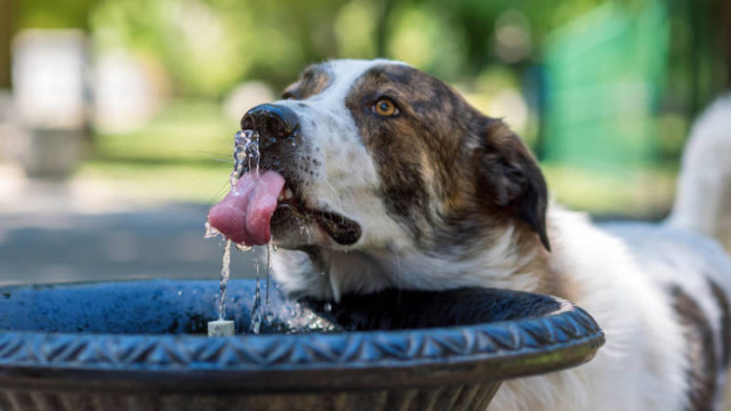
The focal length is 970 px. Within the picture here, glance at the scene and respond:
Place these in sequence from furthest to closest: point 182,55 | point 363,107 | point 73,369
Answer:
point 182,55 > point 363,107 > point 73,369

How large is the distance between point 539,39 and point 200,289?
3204cm

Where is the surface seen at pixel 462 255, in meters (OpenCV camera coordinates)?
(0.32, 0.16, 3.21)

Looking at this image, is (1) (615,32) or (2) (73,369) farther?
(1) (615,32)

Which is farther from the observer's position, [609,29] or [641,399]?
[609,29]

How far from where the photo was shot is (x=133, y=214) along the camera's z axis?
13516 mm

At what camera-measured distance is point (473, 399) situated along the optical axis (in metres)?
1.95

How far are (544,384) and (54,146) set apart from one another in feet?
59.1

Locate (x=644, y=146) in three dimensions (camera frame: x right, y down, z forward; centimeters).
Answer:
(414, -87, 1443)

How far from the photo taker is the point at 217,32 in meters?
47.9

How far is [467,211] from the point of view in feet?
10.8

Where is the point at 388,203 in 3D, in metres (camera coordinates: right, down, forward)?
(0.07, -0.01, 3.07)

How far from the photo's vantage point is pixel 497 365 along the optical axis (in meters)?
1.74

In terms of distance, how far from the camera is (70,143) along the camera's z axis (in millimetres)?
19969

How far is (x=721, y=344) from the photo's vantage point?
3.94 m

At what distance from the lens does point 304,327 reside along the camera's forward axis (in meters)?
2.90

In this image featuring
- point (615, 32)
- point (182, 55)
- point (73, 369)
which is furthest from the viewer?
point (182, 55)

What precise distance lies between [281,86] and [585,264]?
45.4 m

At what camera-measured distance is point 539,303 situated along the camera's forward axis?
2.21 meters

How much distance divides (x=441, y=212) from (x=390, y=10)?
21035 millimetres

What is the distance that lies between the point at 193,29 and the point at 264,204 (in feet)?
153

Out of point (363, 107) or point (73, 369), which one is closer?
point (73, 369)

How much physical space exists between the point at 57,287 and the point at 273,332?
632 millimetres
